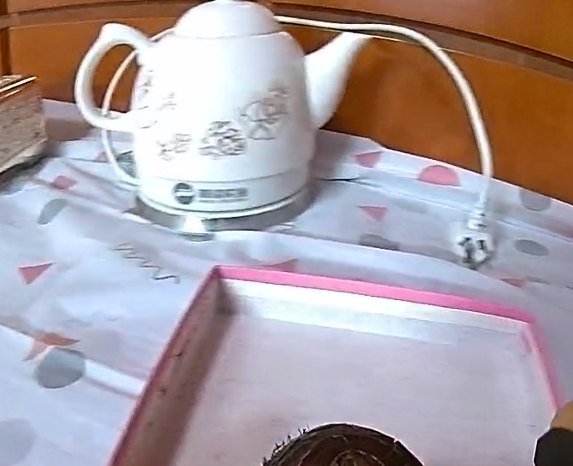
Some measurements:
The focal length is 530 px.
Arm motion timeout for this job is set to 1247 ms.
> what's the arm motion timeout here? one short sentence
The arm motion timeout is 1247 ms.
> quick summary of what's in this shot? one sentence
A white kettle with a floral pattern stands on a patterned cloth behind a pink-rimmed tray, with a dark round object partly visible at the bottom.
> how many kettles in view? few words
just one kettle
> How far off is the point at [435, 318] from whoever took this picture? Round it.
28 centimeters.
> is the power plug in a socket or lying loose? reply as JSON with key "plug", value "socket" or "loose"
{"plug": "loose"}
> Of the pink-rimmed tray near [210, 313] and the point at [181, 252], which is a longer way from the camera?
The point at [181, 252], I'd say.
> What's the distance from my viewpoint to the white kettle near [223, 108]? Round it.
About 36 centimeters.
